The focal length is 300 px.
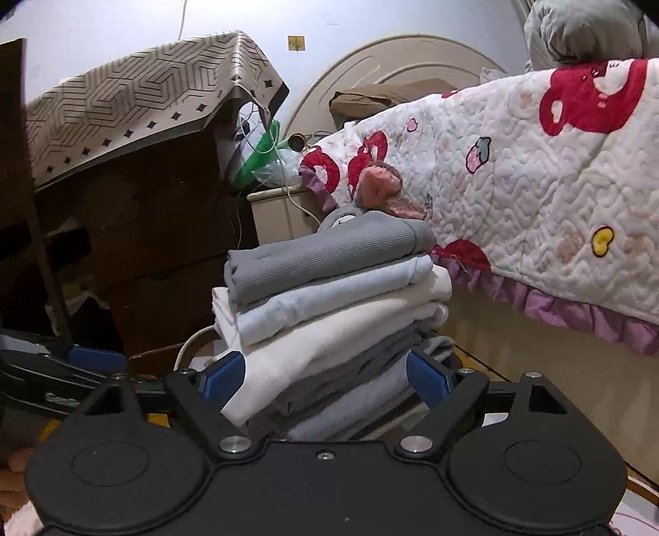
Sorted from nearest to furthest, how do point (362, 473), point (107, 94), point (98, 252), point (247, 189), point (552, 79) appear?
point (362, 473) < point (552, 79) < point (107, 94) < point (98, 252) < point (247, 189)

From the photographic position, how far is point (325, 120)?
3.960ft

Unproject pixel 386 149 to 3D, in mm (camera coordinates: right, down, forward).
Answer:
(177, -375, 804)

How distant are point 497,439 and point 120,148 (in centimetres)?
70.1

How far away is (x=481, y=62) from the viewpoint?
3.884 ft

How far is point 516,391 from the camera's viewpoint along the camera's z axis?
75 mm

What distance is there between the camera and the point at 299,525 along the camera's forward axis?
3.7 cm

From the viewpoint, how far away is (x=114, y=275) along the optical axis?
2.075ft

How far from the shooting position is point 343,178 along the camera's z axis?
975 millimetres

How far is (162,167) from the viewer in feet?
1.953

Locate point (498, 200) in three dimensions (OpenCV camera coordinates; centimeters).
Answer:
(30.4, -14.3, 46.3)

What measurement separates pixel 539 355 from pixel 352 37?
148.8 centimetres

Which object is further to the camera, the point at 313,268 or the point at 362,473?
the point at 313,268

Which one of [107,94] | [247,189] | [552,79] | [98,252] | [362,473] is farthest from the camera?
[247,189]

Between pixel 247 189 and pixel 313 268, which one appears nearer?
pixel 313 268

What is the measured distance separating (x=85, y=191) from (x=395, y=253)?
0.694 metres

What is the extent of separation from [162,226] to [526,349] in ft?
2.600

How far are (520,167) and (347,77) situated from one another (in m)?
1.082

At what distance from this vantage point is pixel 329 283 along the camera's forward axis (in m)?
0.355

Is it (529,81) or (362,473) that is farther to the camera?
(529,81)

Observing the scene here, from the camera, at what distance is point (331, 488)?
0.046m

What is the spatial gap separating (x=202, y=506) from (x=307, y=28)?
5.212ft

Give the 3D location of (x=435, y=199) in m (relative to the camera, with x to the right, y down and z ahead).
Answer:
(0.243, -0.180, 0.621)
